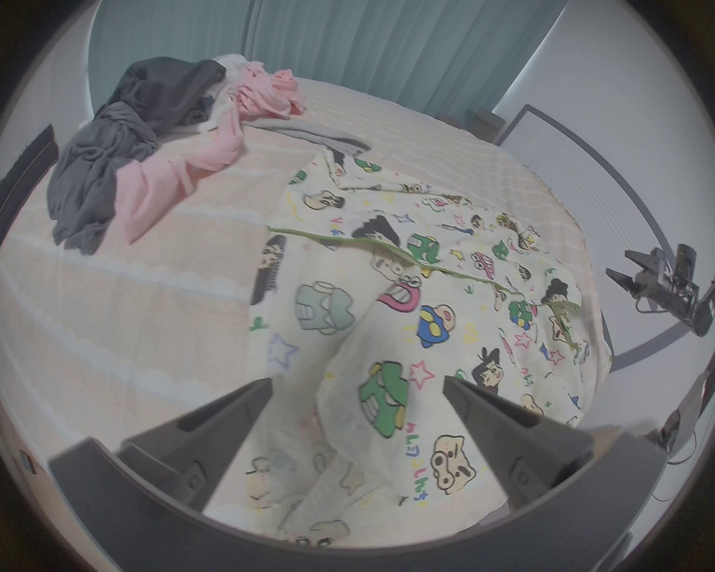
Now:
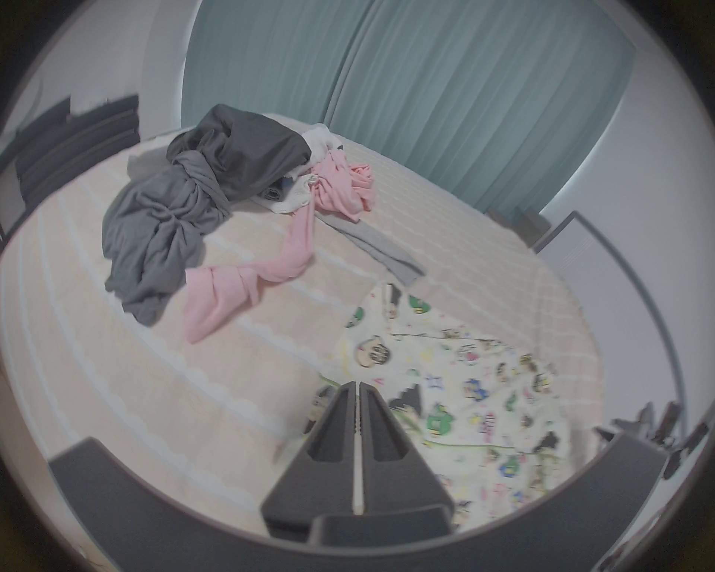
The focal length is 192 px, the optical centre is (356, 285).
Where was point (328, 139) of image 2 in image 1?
[244, 62]
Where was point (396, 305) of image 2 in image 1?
[341, 164]
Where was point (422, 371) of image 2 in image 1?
[386, 210]
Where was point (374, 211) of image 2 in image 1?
[306, 114]
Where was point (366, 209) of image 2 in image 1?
[297, 112]
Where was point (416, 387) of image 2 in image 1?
[382, 217]
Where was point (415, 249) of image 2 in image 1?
[356, 134]
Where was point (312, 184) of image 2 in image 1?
[232, 95]
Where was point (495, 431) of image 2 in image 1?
[494, 272]
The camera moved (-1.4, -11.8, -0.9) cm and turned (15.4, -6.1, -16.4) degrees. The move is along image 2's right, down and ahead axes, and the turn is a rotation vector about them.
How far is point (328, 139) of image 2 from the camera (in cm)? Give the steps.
Same point in image 1: (244, 62)
Lens distortion: too large to triangulate
Depth ≈ 37.7 cm
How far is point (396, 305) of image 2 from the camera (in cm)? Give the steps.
Same point in image 1: (341, 164)
Lens distortion: too large to triangulate
Depth ≈ 27.2 cm
